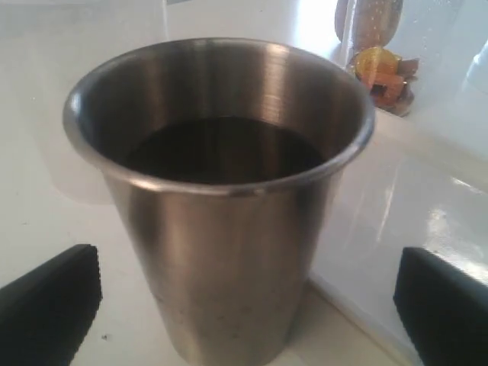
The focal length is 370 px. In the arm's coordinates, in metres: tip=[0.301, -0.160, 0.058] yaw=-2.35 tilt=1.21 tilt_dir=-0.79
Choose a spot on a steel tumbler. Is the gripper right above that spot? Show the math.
Steel tumbler: pixel (222, 206)
Spot straight below the gripper: (240, 356)
Offset right in the image ~ -0.009 m
Offset up in the image ~ -0.014 m, after correcting for the viewing angle (in raw pixels, the point is above the landing spot)
Image right, in the arm's axes = (cos(yaw), sin(yaw)) = (cos(-2.35), sin(-2.35)) = (-0.703, -0.711)
Image up, in the arm's axes = (-sin(yaw), cos(yaw)) = (0.711, -0.703)
Move = offset right * image right + offset up * image up = -0.009 * (-0.703, -0.711) + (-0.014) * (0.711, -0.703) = (-0.004, 0.016) m
Goal = tip + move = (0.301, -0.160) + (-0.004, 0.016) = (0.297, -0.144) m
Distance to move = sqrt((-0.004)**2 + 0.016**2) = 0.016 m
Lined up (within 0.02 m)? 0.016 < 0.02, so yes
